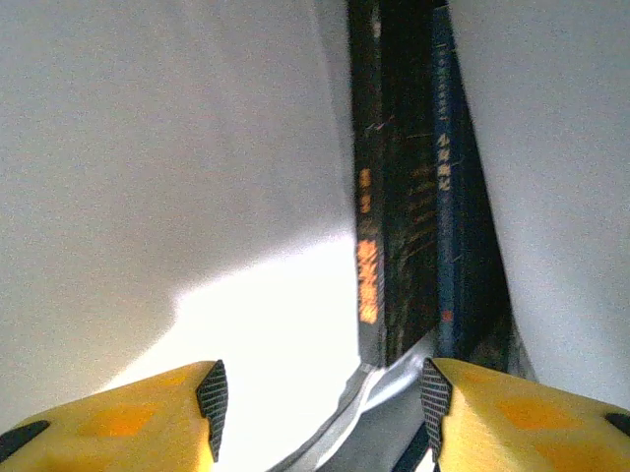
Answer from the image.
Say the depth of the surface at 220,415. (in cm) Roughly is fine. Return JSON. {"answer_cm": 9}
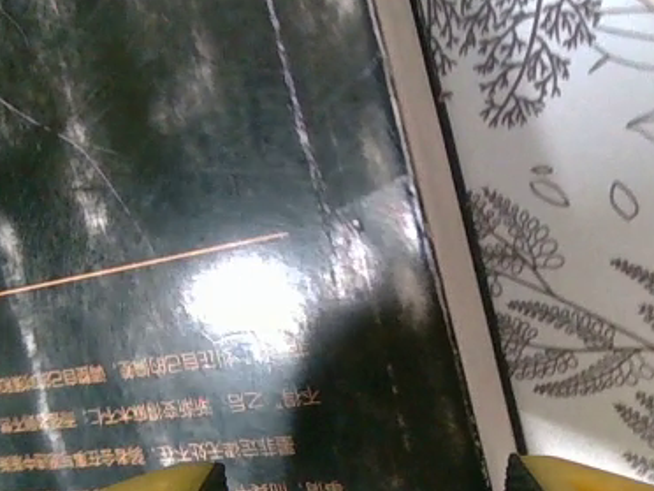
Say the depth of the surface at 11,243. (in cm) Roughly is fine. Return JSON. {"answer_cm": 12}
